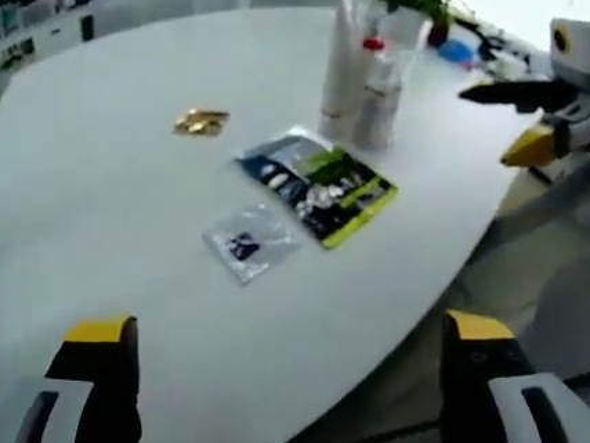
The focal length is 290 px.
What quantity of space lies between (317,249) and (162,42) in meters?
0.731

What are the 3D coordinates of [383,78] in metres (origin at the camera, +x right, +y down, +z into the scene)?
(0.100, -0.156, 0.288)

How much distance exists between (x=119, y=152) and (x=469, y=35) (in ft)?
3.438

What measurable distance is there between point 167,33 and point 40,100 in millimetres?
455

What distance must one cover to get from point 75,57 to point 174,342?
0.877 m

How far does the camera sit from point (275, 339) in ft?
0.657

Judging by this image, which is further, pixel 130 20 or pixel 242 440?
pixel 130 20

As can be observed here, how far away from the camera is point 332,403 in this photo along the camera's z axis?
0.564 feet

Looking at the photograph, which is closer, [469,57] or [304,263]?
[304,263]

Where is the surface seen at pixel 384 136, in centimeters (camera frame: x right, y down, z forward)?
(11.8, -10.8, 35.9)

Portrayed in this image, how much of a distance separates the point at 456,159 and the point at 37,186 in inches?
22.42

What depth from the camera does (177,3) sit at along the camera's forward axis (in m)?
0.899

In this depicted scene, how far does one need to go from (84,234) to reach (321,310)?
0.230 meters

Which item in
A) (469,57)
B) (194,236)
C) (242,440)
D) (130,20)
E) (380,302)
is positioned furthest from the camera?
(130,20)

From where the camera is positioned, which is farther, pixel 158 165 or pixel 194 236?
pixel 158 165

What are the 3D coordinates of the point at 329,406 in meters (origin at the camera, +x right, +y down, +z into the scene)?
(0.024, 0.126, 0.171)

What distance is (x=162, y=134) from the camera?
0.343 meters

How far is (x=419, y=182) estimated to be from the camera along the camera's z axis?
12.98 inches

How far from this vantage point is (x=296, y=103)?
42.6cm

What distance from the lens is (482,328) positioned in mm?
84

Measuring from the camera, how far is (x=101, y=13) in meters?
0.753

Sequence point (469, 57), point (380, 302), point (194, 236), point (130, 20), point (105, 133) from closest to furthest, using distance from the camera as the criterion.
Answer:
point (380, 302)
point (194, 236)
point (105, 133)
point (469, 57)
point (130, 20)

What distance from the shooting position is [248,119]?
38.3 cm
